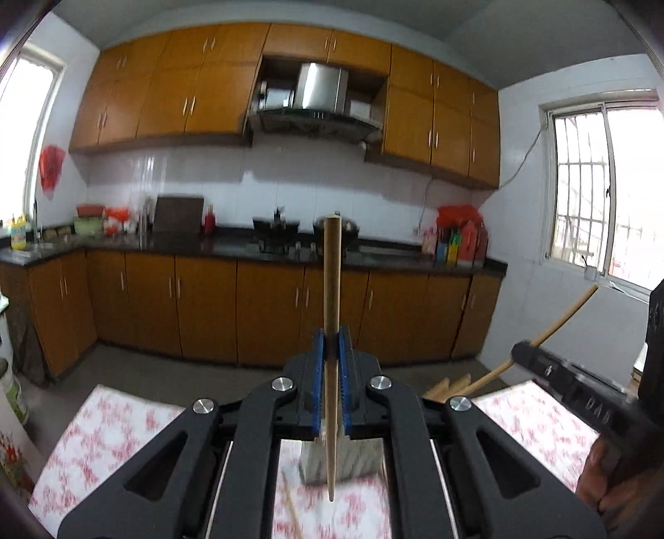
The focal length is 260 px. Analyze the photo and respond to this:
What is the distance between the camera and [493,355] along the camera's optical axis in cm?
167.9

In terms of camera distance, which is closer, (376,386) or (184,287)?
(376,386)

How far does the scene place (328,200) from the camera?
1864 millimetres

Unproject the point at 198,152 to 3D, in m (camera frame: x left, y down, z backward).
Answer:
(1.004, -0.880, -1.599)

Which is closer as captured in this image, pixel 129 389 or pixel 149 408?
pixel 149 408

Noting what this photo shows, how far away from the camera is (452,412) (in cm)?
6.4

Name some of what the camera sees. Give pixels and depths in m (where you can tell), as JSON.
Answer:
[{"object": "pale green holder", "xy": [345, 460], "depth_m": 0.280}, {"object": "counter", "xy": [166, 245], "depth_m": 1.280}, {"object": "wooden chopstick", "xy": [332, 269]}]

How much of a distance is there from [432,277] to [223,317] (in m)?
1.293

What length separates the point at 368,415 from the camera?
0.069 m

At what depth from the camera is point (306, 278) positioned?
139.1 centimetres

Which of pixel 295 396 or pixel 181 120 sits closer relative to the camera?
pixel 295 396

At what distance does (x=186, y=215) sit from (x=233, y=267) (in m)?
0.737

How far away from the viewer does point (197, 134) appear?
50.49 inches

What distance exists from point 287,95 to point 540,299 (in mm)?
2361

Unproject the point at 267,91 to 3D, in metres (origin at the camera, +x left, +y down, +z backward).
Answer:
(0.486, -1.368, -1.572)

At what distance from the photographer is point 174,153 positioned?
5.106ft

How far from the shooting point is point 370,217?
1.950 metres

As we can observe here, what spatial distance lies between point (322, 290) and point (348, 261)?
0.727 feet
